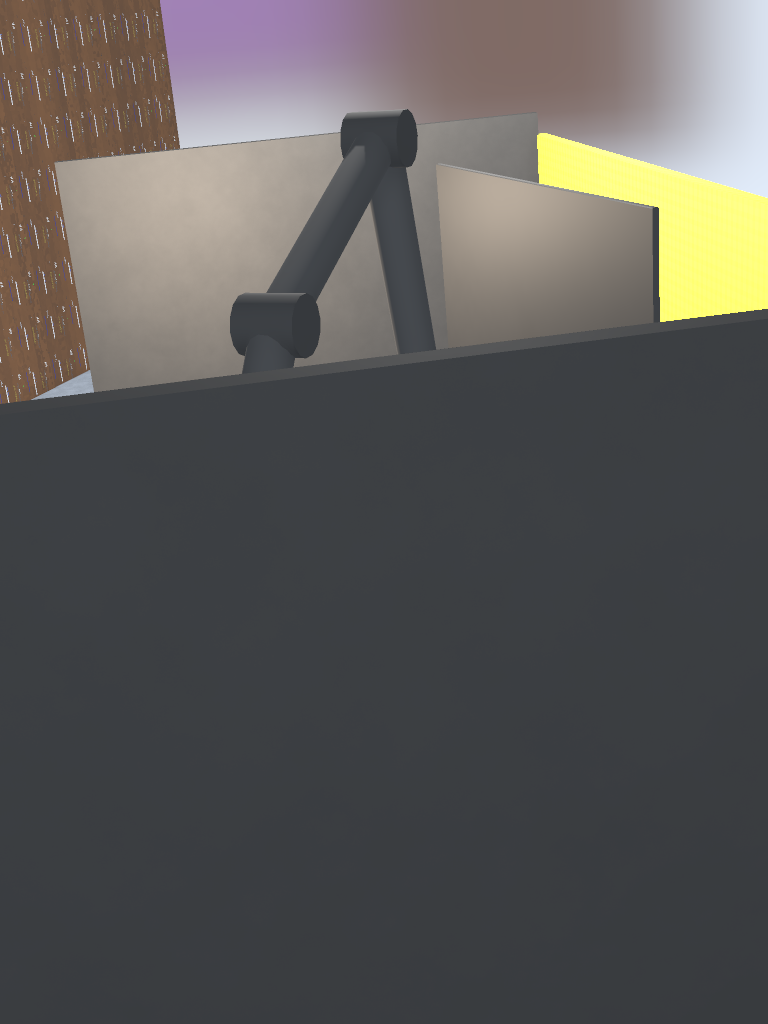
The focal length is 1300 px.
distance camera to the spot at (x=93, y=585)	0.65 m
straight-line distance the spot at (x=629, y=274) to the spot at (x=93, y=585)	0.92 m
the spot at (x=629, y=274) depth value	1.42 m
